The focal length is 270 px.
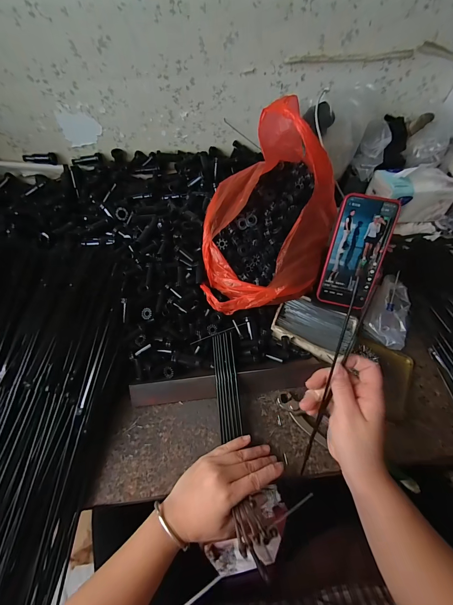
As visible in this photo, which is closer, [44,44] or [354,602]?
[354,602]

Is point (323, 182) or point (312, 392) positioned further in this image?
point (323, 182)

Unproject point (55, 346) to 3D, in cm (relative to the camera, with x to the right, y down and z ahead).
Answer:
(-23.5, 6.1, 36.9)

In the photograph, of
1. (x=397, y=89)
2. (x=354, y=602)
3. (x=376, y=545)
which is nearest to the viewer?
(x=376, y=545)

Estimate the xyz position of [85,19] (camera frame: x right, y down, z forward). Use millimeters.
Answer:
(-229, -458, 437)

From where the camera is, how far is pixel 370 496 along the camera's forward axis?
0.868 ft

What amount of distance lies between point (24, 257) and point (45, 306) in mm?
86

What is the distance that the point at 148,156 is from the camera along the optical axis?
626 mm

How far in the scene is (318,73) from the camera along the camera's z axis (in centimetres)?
54.0

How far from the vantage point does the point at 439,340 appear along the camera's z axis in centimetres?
44.5

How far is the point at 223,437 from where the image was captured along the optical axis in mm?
370

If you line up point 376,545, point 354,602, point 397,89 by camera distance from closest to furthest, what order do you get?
point 376,545, point 354,602, point 397,89

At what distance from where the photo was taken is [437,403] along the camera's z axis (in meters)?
0.410

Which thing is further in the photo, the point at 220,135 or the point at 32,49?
the point at 220,135

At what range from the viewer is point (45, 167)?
2.030 feet

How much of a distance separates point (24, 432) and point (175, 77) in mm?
634

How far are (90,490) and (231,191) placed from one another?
47.9 centimetres

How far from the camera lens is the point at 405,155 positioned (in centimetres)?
60.3

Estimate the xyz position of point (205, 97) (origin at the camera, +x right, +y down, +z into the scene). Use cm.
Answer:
(-4.3, -41.8, 55.0)

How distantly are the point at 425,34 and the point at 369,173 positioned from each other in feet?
0.827

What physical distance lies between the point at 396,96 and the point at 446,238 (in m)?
0.334

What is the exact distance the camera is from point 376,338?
0.451 metres

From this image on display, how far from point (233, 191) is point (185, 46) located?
10.98 inches
